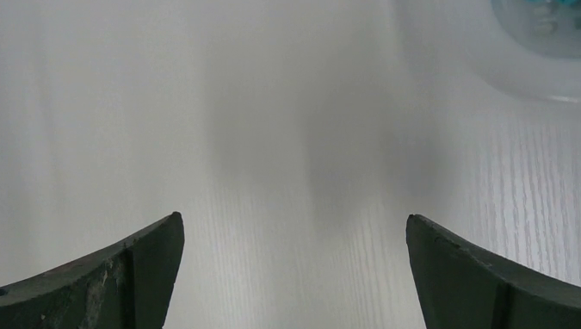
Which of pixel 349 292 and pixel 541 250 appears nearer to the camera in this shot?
pixel 541 250

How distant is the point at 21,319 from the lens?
6.3cm

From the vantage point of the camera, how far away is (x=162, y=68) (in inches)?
11.18

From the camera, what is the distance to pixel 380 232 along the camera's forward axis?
8.99 inches

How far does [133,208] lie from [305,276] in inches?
5.88

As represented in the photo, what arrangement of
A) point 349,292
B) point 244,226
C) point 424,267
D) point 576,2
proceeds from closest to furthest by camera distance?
point 424,267
point 576,2
point 349,292
point 244,226

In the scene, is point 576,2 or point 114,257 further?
point 576,2

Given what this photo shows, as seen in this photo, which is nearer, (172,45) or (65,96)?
(172,45)

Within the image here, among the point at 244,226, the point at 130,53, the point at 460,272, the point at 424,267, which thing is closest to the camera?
the point at 460,272

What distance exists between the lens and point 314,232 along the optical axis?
9.61 inches

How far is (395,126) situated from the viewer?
22.3cm

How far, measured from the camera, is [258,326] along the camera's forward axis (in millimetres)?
261

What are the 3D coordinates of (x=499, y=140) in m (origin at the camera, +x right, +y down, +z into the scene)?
(0.117, -0.013, 0.203)

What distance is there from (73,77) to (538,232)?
35.7 centimetres

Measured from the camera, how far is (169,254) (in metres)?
0.134

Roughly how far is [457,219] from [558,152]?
63 mm

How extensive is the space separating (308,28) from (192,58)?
0.090 m

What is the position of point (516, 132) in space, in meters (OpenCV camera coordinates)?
(0.125, -0.018, 0.199)

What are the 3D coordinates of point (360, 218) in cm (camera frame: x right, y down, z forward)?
(4.4, 3.4, 23.3)

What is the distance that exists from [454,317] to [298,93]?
0.572 feet

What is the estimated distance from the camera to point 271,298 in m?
0.257

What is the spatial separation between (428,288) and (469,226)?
0.106 m

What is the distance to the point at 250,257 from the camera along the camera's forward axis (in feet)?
0.859
